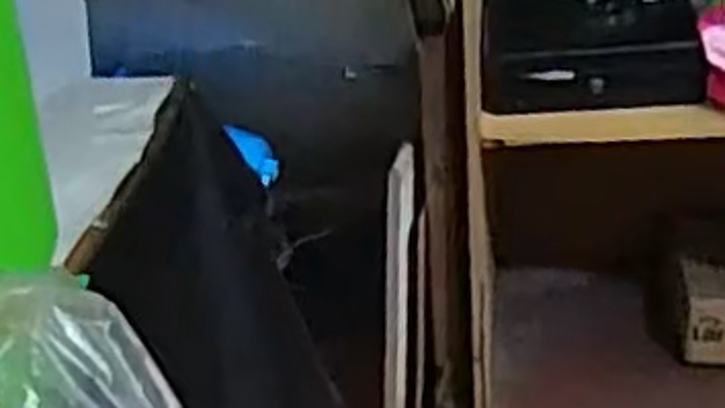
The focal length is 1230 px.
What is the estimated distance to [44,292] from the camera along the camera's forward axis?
64.4cm

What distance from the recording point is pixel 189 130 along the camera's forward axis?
1.29 m

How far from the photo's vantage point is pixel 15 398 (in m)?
0.63

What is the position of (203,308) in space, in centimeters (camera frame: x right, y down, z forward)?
(-17.1, 11.2, 132.4)

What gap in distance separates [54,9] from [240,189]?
15.41 inches

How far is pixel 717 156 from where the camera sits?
6.981 feet

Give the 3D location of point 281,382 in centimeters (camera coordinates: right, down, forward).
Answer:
(-9.2, 20.1, 139.8)

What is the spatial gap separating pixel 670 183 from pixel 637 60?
20.81 inches

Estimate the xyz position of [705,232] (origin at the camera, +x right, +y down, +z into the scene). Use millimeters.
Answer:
(598, 49, 2165)

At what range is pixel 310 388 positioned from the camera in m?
1.44

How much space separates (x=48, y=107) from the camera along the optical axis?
1033mm

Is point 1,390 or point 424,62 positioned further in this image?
point 424,62

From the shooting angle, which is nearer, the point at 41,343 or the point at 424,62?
the point at 41,343

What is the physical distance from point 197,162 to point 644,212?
1.12m

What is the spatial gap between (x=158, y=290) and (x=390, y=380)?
67.4cm

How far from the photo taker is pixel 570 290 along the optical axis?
2310 millimetres

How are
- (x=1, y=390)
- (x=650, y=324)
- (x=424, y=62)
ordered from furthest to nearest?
(x=650, y=324) > (x=424, y=62) > (x=1, y=390)

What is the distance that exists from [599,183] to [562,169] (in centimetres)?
8.5

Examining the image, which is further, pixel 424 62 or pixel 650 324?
pixel 650 324

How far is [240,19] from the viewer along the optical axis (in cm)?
157.0

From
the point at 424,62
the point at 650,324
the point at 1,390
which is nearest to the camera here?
the point at 1,390

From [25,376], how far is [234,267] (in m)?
0.72

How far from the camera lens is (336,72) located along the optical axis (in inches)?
68.72
